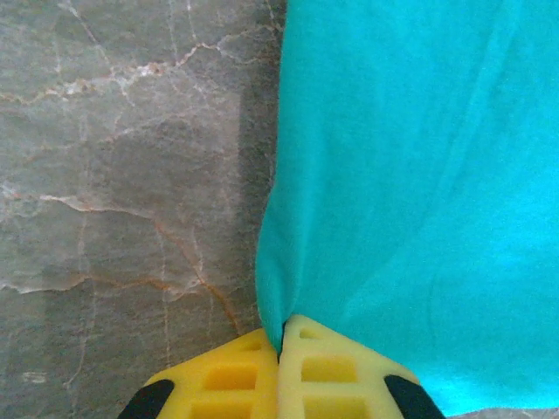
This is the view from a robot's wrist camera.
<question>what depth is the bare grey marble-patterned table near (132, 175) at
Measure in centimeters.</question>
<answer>8.1 centimeters</answer>
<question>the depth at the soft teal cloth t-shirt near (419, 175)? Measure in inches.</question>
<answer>3.9 inches</answer>
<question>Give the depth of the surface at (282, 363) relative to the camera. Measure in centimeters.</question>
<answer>6.9 centimeters</answer>
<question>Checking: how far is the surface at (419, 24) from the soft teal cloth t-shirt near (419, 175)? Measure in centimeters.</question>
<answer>4.2 centimeters</answer>
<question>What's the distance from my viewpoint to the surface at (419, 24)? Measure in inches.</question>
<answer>3.7 inches</answer>
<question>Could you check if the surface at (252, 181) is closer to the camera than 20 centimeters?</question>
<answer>yes</answer>
